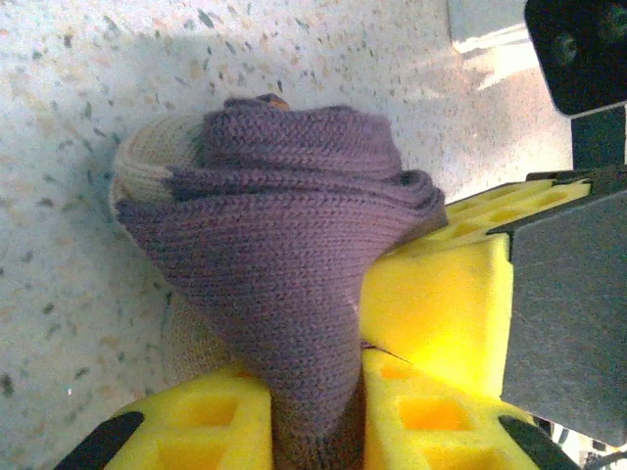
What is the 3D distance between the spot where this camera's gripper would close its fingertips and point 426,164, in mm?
142

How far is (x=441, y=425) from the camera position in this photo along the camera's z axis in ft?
0.225

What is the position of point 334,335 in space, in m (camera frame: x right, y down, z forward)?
(0.004, 0.019, 0.071)

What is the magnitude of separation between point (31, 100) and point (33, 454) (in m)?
0.070

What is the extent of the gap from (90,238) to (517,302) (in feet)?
0.298

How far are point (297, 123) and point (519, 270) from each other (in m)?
0.053

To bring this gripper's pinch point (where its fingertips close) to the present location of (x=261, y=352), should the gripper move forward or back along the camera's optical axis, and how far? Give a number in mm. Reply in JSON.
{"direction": "back", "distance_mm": 21}

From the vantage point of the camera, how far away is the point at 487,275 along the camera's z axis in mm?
76

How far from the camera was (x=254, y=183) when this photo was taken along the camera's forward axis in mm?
68

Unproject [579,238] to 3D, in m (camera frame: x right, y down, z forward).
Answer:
(0.053, 0.001, 0.075)

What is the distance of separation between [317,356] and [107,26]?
85 mm

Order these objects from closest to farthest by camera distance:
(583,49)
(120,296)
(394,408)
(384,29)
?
(394,408) → (120,296) → (583,49) → (384,29)

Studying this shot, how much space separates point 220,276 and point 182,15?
0.072 m

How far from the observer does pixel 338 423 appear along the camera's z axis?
72 millimetres

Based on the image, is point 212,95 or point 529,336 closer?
point 529,336

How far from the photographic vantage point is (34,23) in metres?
0.075

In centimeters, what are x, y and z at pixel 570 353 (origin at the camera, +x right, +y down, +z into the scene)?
(5.3, 2.5, 7.8)

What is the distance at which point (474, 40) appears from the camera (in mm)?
217

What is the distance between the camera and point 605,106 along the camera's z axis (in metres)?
0.115

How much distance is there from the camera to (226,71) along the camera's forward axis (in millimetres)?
108

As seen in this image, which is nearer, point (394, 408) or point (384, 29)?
point (394, 408)

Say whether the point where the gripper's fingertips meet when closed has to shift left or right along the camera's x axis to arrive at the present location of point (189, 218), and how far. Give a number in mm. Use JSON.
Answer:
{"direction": "left", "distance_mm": 23}

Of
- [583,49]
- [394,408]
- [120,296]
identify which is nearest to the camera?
[394,408]

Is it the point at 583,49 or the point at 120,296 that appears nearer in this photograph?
the point at 120,296

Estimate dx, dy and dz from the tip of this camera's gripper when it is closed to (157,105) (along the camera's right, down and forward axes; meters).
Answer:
(-0.040, -0.066, 0.000)

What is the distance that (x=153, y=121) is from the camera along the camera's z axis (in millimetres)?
90

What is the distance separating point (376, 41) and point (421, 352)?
5.39 inches
